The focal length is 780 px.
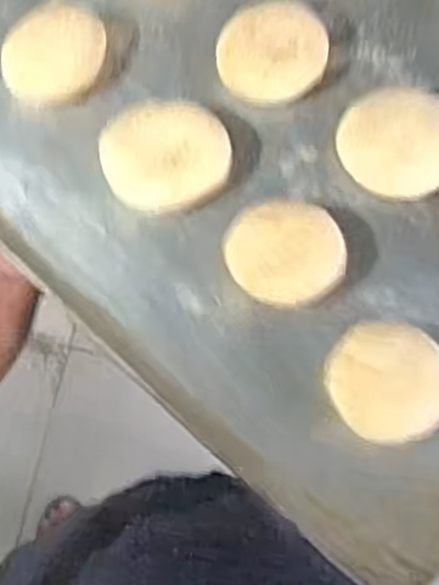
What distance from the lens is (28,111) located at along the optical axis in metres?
0.40

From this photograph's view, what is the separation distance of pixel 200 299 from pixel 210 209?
4.7 cm

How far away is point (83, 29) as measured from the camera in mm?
391

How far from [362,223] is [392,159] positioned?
0.110 ft

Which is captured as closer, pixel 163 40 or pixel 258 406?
pixel 258 406

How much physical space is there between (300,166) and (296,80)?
0.04 m

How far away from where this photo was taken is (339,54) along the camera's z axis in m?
0.40

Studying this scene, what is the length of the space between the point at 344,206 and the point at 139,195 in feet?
0.33

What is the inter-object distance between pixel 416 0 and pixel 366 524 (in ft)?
0.84

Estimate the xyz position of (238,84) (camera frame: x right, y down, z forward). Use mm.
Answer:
(10, -104, 387)

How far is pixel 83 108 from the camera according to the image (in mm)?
401

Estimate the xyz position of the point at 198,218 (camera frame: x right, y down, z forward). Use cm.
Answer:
(-1.1, -3.7, 39.0)

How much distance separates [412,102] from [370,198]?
0.05 metres

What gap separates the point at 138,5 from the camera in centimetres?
40.9

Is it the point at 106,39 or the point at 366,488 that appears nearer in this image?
the point at 366,488

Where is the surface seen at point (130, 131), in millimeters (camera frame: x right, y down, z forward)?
(-44, -80, 380)

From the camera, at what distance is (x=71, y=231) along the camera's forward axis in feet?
1.27

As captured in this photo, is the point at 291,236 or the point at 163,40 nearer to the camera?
the point at 291,236

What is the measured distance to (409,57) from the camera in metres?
0.40

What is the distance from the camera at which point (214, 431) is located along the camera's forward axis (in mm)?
361

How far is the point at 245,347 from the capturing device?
14.55 inches
